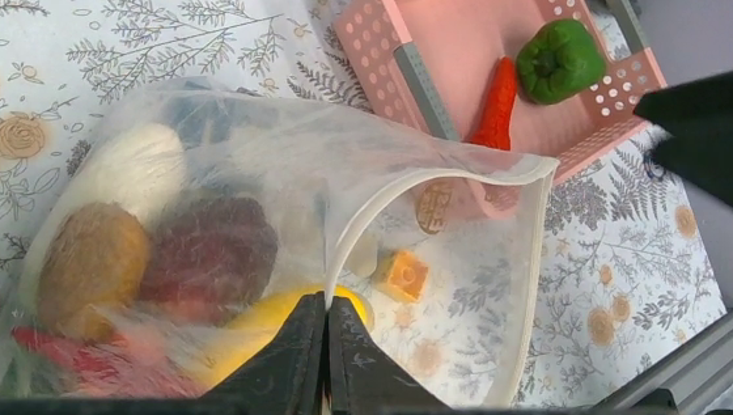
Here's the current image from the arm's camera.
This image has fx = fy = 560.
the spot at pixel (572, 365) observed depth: 21.3 in.
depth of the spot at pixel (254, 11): 17.5 in.
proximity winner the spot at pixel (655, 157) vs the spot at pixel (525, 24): The spot at pixel (655, 157).
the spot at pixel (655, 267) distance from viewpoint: 25.3 in.
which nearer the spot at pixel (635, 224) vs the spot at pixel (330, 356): The spot at pixel (330, 356).
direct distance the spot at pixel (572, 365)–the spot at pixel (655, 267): 7.1 in.
